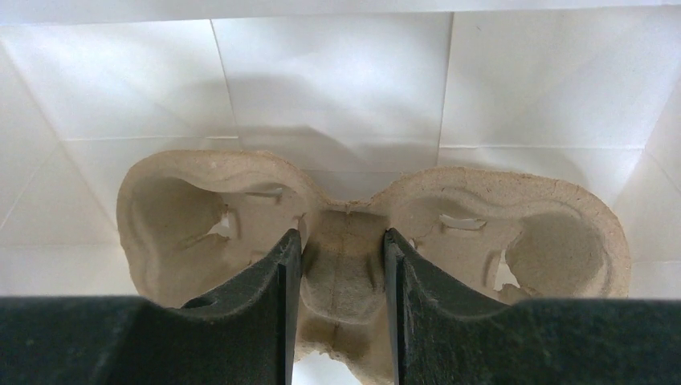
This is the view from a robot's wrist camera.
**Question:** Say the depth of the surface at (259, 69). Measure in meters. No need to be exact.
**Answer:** 0.15

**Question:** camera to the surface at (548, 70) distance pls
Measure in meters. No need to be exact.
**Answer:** 0.14

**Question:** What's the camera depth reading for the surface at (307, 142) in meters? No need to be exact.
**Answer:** 0.17

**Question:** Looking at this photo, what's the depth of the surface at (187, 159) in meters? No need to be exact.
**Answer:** 0.15

